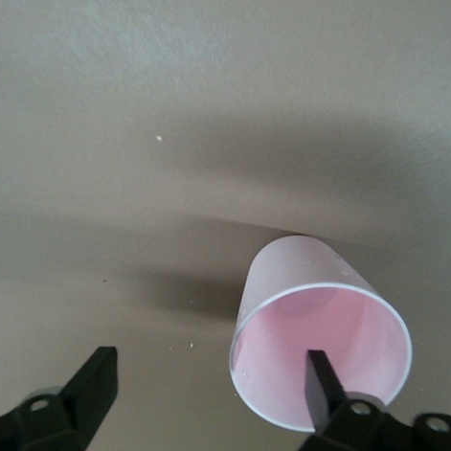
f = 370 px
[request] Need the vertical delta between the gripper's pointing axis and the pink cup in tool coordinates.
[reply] up: 0.5in
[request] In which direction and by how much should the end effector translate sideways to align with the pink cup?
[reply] right: 2.2in
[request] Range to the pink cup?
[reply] 9.4in
